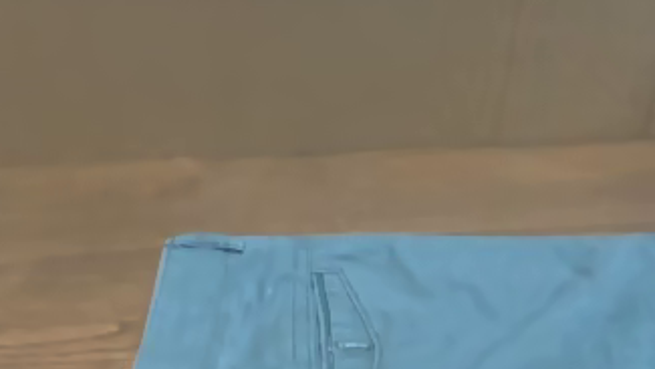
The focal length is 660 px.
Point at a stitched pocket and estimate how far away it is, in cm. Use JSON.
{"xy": [347, 351], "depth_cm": 33.5}
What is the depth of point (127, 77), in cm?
56.6
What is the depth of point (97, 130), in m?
0.591
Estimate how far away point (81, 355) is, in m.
0.370
